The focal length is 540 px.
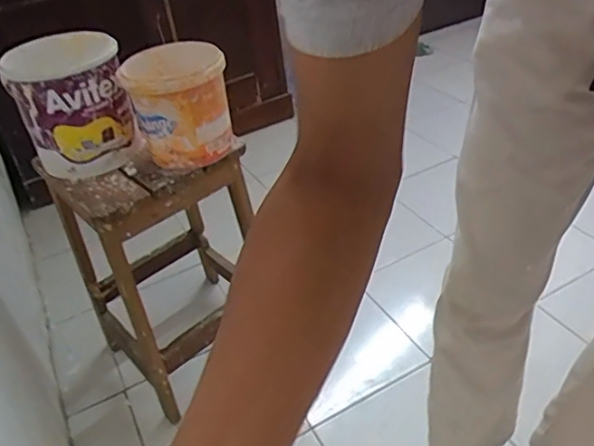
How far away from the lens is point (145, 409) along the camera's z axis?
1114 millimetres

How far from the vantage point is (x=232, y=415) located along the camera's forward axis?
0.293 meters

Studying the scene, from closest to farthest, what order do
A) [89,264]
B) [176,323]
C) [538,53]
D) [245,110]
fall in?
[538,53] < [89,264] < [176,323] < [245,110]

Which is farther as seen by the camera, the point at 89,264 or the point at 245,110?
the point at 245,110

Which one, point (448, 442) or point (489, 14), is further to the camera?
point (448, 442)

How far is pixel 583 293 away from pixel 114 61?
3.798ft

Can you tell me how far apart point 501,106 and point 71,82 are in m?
0.595

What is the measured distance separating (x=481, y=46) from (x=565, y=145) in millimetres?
135

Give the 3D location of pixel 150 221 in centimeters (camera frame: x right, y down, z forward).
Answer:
(-23.2, -0.2, 86.1)

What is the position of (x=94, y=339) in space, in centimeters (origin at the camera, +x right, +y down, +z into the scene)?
(-47.2, 27.1, 126.8)

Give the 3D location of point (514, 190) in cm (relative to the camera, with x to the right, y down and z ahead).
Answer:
(22.6, -3.3, 56.5)

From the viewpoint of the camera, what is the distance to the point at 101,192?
0.848 meters

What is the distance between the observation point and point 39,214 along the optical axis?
1656 millimetres

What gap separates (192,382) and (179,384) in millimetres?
26

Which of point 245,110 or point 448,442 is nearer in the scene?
point 448,442

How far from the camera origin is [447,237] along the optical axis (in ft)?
3.735

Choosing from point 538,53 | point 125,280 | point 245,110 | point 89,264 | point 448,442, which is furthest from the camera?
point 245,110

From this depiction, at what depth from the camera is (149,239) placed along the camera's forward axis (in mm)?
1220

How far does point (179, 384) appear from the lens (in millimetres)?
1032

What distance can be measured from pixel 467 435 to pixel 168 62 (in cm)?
73.2

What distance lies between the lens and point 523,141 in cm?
54.5

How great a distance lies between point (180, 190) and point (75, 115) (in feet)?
0.638

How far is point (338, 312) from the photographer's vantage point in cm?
33.6
